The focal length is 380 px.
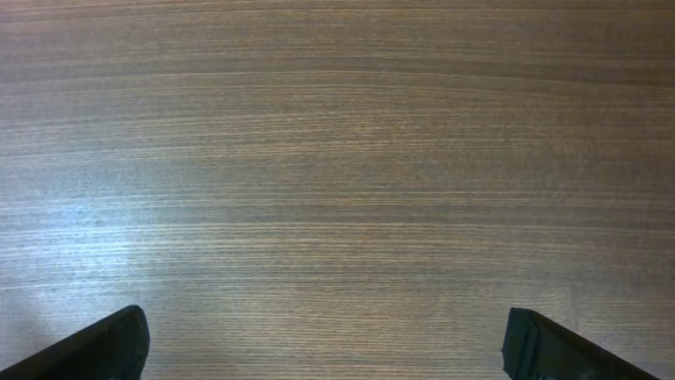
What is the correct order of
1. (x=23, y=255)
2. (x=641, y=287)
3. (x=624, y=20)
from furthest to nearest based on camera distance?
1. (x=624, y=20)
2. (x=23, y=255)
3. (x=641, y=287)

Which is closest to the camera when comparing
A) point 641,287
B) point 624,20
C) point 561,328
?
point 561,328

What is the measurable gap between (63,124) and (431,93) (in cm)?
31.8

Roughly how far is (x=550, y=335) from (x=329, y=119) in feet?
0.84

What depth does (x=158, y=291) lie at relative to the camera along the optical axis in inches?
10.99

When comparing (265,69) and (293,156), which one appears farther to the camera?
(265,69)

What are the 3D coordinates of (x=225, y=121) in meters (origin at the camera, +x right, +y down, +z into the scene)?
(-0.094, -0.058, 0.316)

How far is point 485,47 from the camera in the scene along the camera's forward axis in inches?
12.95

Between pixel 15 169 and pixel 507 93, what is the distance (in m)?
0.42

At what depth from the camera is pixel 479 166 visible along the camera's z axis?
299mm

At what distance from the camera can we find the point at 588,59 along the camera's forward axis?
1.058ft

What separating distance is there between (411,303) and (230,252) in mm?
140

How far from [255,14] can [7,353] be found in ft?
1.10

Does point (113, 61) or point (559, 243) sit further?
point (113, 61)

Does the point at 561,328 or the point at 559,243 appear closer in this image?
the point at 561,328

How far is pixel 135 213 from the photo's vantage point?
297 millimetres

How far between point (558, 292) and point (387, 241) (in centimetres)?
12.6

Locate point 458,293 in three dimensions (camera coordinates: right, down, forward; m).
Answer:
(0.087, 0.074, 0.272)

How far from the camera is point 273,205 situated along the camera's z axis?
0.968 feet

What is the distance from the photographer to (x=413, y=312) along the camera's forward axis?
27.0 centimetres

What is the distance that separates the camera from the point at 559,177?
29.4 cm

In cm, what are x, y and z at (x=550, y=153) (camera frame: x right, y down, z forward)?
(16.9, -2.9, 30.0)

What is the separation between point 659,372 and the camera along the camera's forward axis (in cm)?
25.5
